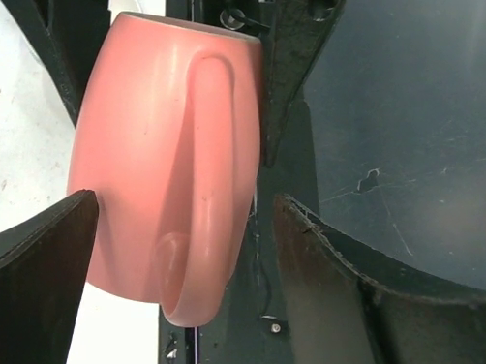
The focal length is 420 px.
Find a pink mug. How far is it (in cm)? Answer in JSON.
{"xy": [167, 132], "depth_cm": 14.4}
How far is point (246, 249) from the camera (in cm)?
42.5
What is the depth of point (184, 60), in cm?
14.1
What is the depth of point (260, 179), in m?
0.448
